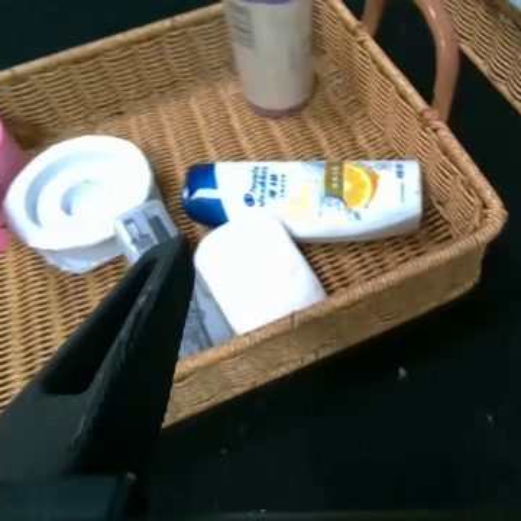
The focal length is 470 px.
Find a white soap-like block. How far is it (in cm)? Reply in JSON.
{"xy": [252, 275], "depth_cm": 28.7}
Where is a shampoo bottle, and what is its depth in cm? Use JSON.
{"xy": [306, 198], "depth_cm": 31.4}
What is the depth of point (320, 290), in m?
0.288
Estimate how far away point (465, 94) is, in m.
0.410
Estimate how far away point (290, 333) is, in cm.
25.6
